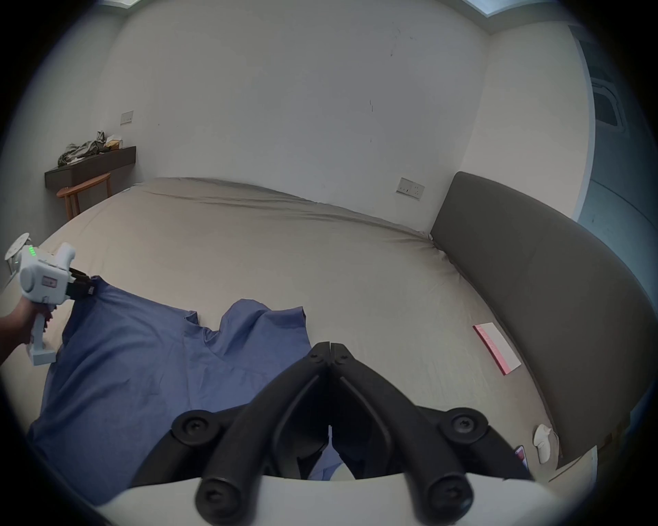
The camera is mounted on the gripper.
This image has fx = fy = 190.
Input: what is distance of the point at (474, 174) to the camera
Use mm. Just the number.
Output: 844
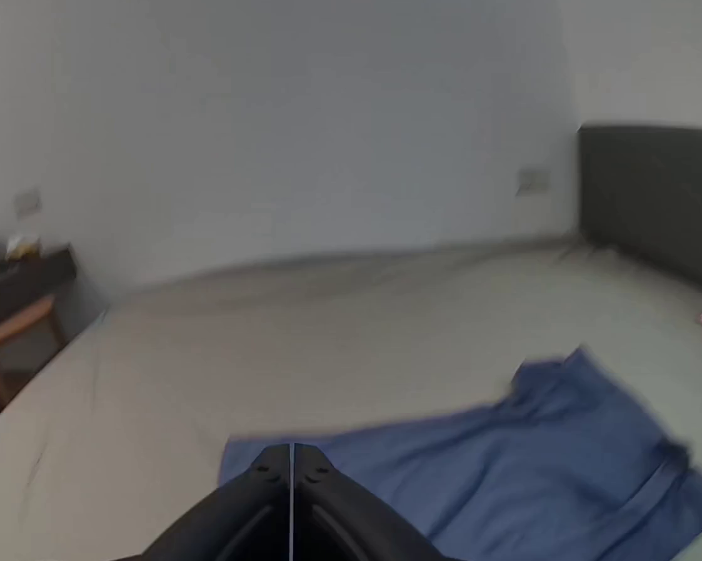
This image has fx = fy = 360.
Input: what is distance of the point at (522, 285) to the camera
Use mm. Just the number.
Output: 984
